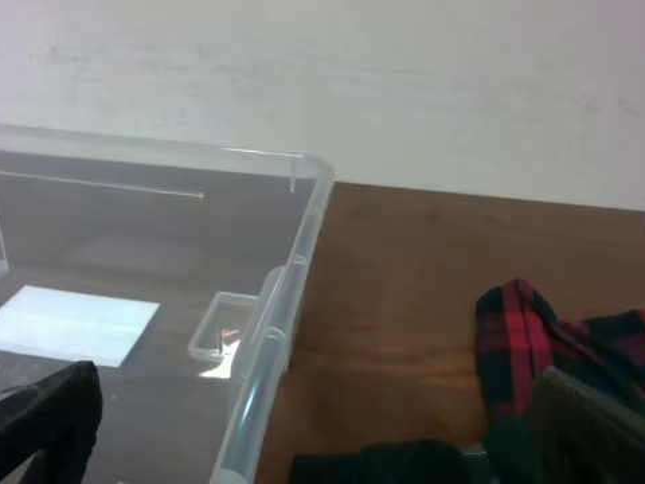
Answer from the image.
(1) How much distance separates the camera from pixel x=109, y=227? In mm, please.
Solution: 371 mm
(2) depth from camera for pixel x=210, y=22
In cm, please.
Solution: 51.9 cm
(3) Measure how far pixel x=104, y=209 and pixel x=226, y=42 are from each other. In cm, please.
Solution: 28.1 cm
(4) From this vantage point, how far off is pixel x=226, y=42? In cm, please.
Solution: 52.9 cm
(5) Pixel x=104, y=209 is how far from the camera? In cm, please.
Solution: 36.2 cm
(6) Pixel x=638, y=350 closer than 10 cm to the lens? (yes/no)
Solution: No
